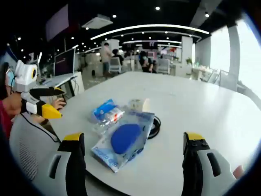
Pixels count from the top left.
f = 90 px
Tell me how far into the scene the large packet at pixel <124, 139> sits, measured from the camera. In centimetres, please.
~23.1 cm
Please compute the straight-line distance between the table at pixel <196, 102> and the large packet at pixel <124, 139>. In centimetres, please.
~48.0 cm
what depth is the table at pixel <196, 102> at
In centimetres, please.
~43.7 cm
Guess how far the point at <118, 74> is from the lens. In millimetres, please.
~2954 mm
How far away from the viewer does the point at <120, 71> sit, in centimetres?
~286.7 cm
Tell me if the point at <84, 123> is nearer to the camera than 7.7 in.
no
